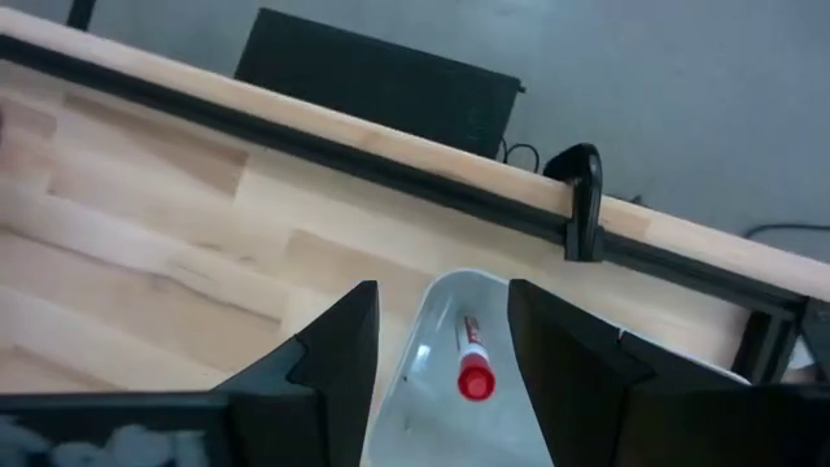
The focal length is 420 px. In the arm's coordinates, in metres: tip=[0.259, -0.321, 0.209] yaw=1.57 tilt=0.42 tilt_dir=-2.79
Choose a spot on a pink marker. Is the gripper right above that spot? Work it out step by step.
Pink marker: pixel (476, 378)
Spot straight below the gripper: (467, 270)
Gap right in the picture: about 0.005 m
Gap up in the picture: about -0.050 m
Picture right, in the arm's axes = (cos(yaw), sin(yaw)) = (cos(1.57), sin(1.57)) = (0.001, 1.000)
Picture up, in the arm's axes = (-sin(yaw), cos(yaw)) = (-1.000, 0.001)
Move = gap right * picture right + gap up * picture up = 0.005 * (0.001, 1.000) + (-0.050) * (-1.000, 0.001) = (0.050, 0.005) m
Goal = tip + move = (0.259, -0.321) + (0.050, 0.005) = (0.309, -0.316) m
Distance to move = sqrt(0.050^2 + 0.005^2) = 0.050 m
Lined up (within 0.02 m)? 0.050 >= 0.02, so no
